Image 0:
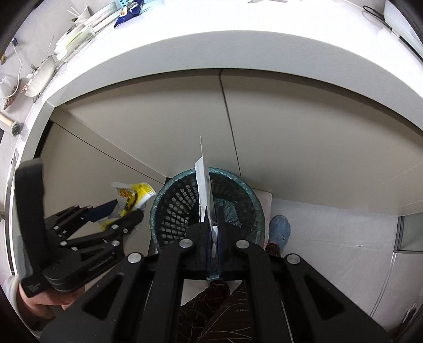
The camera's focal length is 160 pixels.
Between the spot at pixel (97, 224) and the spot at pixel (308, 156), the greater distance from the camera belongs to the spot at pixel (97, 224).
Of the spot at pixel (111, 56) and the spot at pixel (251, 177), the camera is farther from the spot at pixel (251, 177).
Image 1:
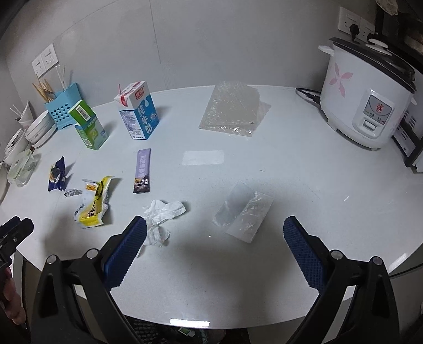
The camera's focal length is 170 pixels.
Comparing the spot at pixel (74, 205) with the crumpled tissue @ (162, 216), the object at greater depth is the spot at pixel (74, 205).
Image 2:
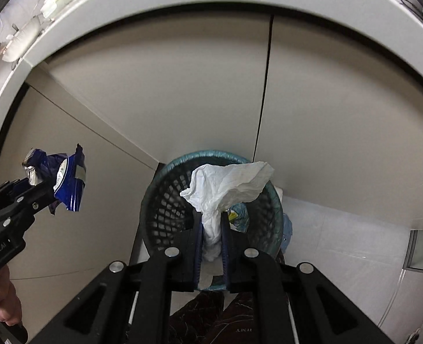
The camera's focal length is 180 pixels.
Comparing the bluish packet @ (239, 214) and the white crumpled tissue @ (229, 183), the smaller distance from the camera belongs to the white crumpled tissue.
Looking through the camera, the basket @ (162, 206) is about 0.398 metres away.
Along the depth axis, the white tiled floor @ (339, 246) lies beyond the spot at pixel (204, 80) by 0.448 metres.
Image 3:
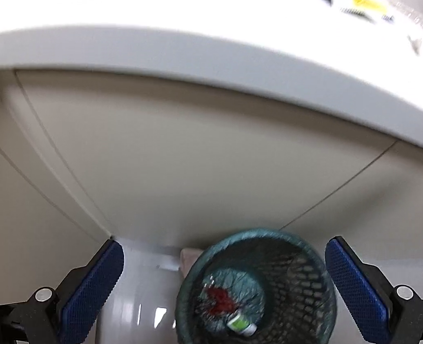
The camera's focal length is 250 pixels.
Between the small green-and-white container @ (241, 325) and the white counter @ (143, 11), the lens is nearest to the white counter.
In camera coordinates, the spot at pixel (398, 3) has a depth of 0.310 metres.
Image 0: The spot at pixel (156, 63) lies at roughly 0.121 metres from the camera.
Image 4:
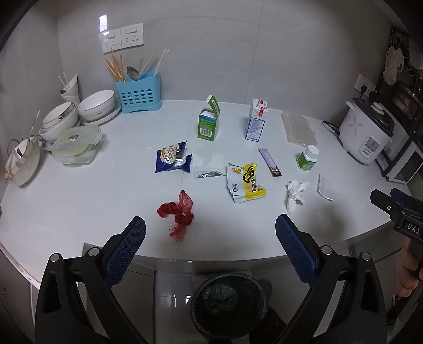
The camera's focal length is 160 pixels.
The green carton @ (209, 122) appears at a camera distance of 0.397 metres.
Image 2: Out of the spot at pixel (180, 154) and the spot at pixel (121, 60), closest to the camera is the spot at pixel (121, 60).
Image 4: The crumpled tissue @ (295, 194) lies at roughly 0.322 metres from the camera.
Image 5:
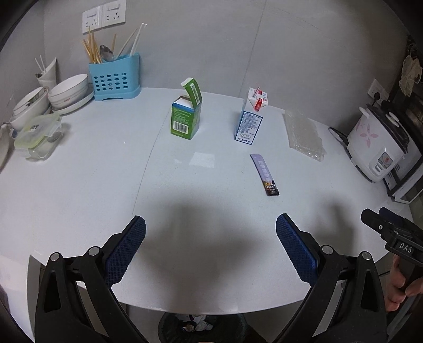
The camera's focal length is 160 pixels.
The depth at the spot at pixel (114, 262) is 0.062 metres.
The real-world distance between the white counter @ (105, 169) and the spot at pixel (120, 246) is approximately 0.235 metres.
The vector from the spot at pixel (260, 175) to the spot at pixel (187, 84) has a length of 0.212 metres.
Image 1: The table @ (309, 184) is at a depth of 0.240 metres.
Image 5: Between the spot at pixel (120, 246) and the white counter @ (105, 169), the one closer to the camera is the spot at pixel (120, 246).
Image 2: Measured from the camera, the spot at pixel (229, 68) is 0.164 metres away.
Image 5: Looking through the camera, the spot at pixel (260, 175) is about 0.300 metres away.
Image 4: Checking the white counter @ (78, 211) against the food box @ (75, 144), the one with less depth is the white counter.
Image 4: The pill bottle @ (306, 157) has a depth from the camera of 0.377 metres.
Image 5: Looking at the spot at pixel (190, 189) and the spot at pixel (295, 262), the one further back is the spot at pixel (190, 189).
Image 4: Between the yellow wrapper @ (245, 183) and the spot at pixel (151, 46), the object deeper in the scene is the spot at pixel (151, 46).
